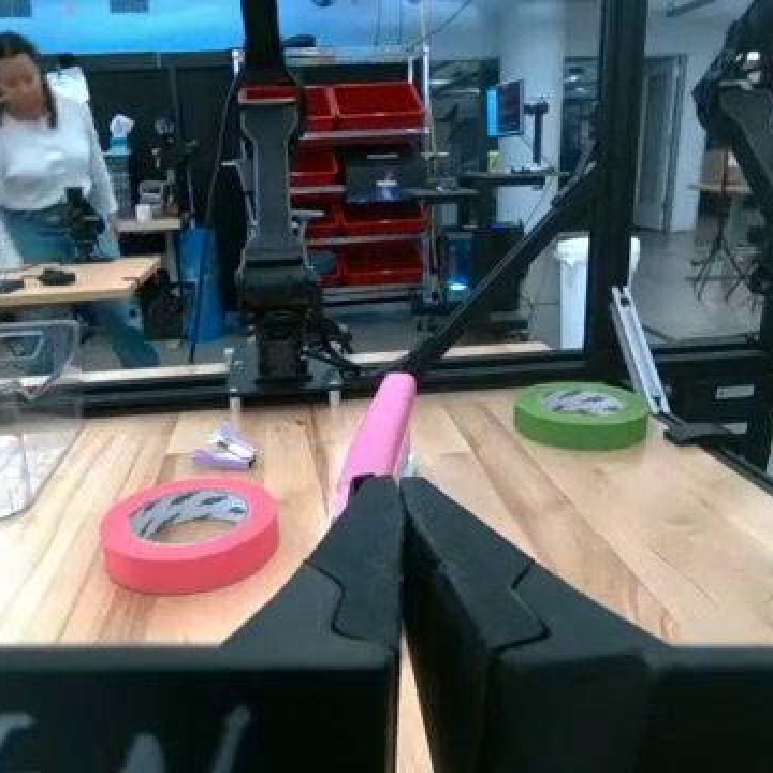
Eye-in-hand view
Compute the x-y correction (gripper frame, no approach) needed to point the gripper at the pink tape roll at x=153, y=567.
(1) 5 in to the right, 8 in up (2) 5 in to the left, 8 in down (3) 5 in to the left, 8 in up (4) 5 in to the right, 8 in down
(2) 5 in to the left, 8 in down
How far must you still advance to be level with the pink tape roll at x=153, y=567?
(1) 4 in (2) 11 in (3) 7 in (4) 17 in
(2) 11 in
